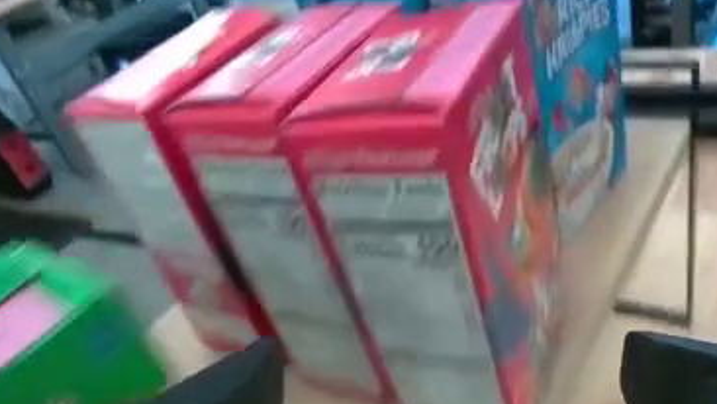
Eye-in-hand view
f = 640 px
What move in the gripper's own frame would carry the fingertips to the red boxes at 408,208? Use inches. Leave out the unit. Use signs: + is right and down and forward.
[-0.2, -0.5, 2.1]
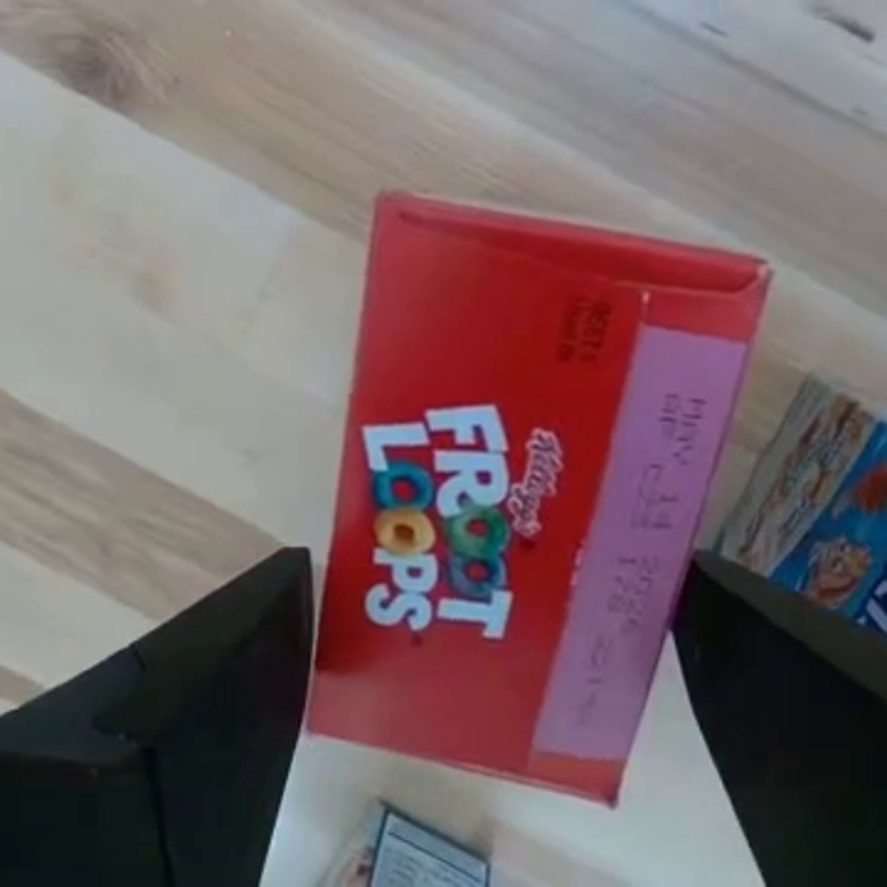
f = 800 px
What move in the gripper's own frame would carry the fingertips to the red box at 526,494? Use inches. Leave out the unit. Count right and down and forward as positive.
[0.1, -0.7, -0.4]
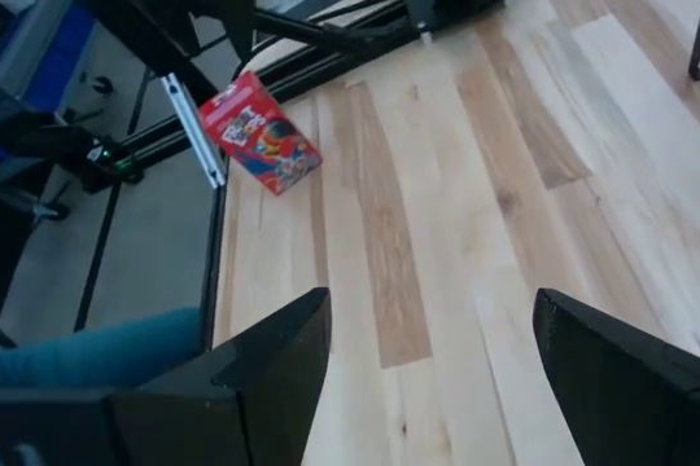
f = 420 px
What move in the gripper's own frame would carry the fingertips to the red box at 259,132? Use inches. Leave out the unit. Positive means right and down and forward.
[-6.0, -0.1, 13.9]
